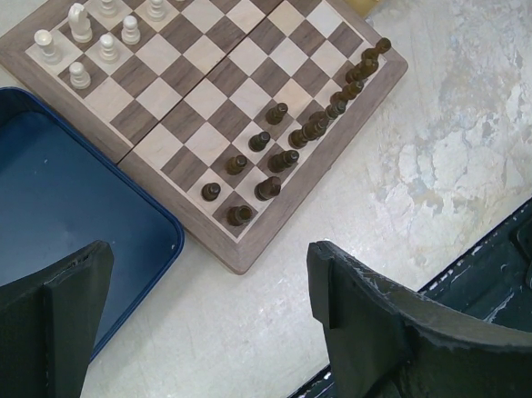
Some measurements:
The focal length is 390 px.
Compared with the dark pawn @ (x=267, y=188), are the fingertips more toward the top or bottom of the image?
The fingertips are closer to the bottom edge than the dark pawn @ (x=267, y=188).
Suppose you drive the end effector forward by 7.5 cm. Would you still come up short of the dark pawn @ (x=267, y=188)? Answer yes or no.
yes
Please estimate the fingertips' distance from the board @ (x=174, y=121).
Approximately 21.7 cm.
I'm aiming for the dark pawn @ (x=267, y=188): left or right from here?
Going by the photo, right.
